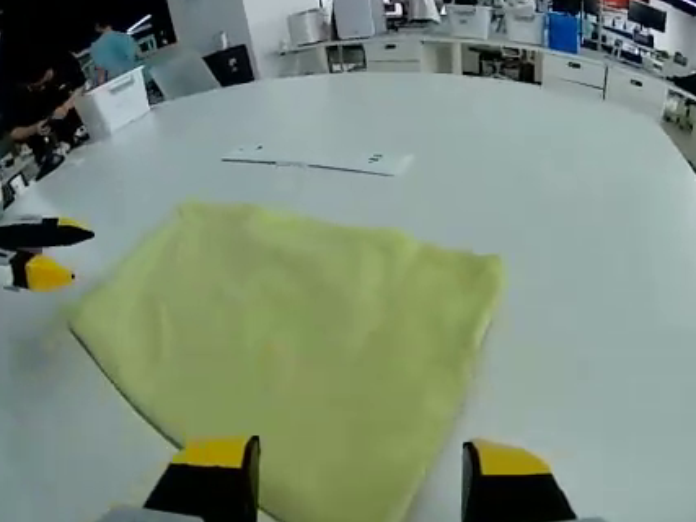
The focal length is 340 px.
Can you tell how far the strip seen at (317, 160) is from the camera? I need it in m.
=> 0.436 m
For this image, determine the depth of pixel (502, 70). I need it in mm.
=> 3631 mm
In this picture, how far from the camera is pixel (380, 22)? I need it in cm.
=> 201.6 cm
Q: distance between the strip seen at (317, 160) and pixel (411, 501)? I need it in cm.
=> 39.7 cm
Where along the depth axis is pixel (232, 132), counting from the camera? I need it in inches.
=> 24.5 in
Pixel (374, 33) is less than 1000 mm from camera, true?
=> no
